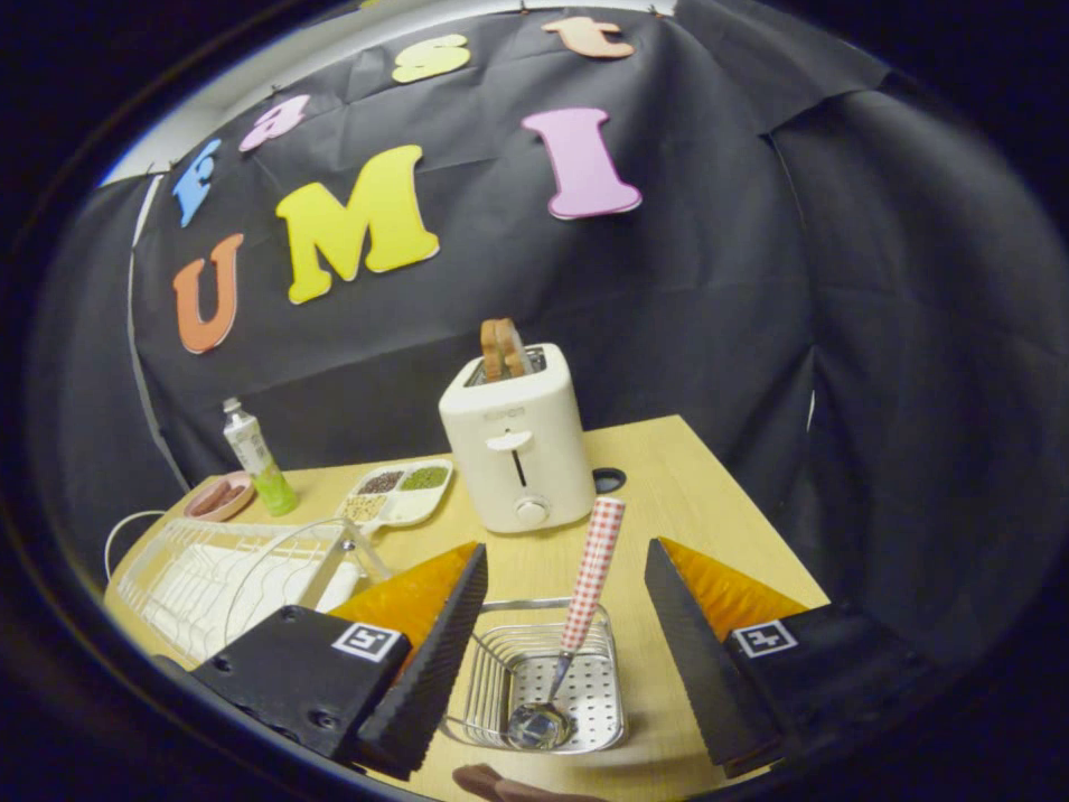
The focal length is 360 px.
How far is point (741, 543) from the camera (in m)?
0.260
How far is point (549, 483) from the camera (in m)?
0.306
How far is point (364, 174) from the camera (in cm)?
45.3
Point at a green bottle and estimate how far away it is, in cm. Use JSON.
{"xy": [282, 506], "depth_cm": 40.1}
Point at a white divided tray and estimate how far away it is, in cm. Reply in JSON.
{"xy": [392, 506], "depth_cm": 39.1}
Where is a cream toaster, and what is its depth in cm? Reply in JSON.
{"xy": [510, 417], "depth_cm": 28.2}
